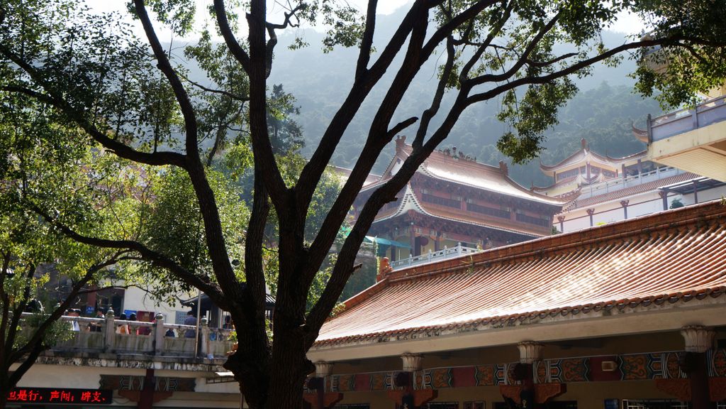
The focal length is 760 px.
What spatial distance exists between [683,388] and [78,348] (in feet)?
43.7

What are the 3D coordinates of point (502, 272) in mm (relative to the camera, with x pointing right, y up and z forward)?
(2335, -1135, 12742)

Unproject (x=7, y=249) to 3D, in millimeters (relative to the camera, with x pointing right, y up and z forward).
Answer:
(-4633, -587, 9906)

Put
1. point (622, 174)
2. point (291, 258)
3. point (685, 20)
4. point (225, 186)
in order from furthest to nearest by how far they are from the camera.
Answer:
1. point (622, 174)
2. point (225, 186)
3. point (685, 20)
4. point (291, 258)

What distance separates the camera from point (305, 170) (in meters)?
6.04

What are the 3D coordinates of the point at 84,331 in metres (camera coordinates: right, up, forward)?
(-6.32, -2.89, 17.27)

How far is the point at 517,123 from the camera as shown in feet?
29.6

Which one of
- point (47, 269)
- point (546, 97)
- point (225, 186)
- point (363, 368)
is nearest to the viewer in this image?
point (546, 97)

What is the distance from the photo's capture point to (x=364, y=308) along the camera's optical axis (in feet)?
49.2

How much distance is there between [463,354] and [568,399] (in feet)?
5.83

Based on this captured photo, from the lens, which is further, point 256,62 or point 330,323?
point 330,323

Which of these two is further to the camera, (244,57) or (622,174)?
(622,174)

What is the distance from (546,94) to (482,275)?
496cm

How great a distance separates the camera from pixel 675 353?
28.3ft

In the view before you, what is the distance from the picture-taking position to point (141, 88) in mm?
7793

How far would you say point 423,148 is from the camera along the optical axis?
6688 millimetres

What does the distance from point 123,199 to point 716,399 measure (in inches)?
381

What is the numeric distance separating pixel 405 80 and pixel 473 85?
1.08 meters

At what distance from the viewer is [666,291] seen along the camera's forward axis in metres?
7.82

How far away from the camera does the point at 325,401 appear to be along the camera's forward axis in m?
14.0

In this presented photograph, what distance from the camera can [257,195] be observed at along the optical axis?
689cm

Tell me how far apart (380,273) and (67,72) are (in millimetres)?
10019

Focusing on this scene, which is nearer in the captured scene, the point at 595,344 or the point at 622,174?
the point at 595,344
